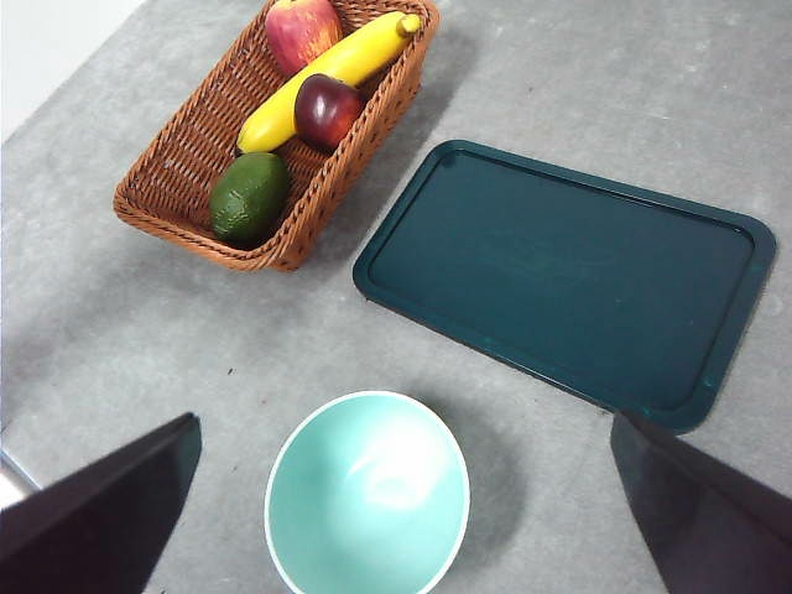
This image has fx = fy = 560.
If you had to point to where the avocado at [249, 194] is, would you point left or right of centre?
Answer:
left
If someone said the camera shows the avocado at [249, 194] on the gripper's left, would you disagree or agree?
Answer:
agree
